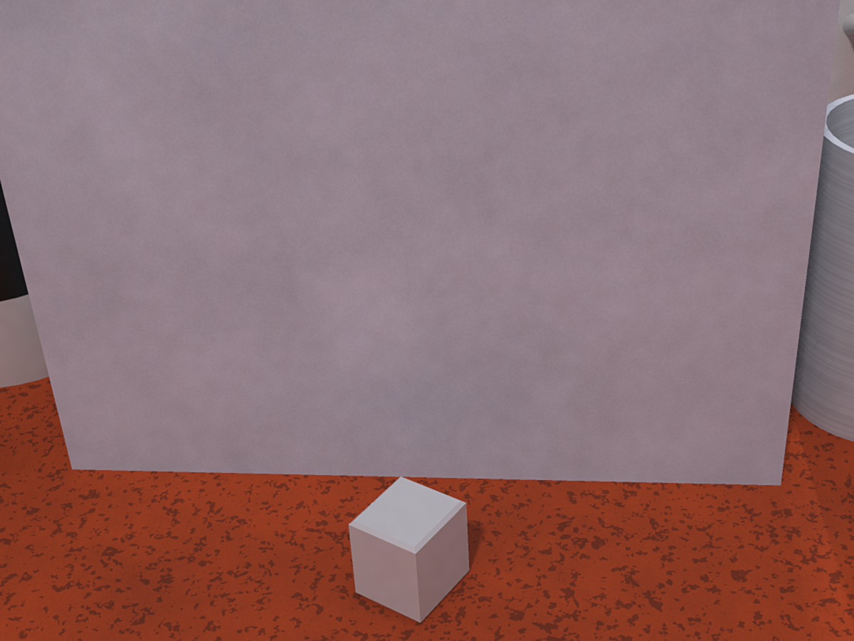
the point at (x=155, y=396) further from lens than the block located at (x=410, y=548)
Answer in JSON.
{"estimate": true}
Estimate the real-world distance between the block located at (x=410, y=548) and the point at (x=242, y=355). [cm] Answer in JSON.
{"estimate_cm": 10.0}
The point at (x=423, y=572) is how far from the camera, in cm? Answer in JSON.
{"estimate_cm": 39.0}
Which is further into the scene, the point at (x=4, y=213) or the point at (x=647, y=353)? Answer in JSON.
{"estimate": "point at (x=4, y=213)"}
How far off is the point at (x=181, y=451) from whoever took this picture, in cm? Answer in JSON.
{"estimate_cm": 46.6}
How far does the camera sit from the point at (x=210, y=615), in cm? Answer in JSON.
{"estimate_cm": 40.6}
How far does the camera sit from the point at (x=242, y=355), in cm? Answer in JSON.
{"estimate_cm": 44.1}
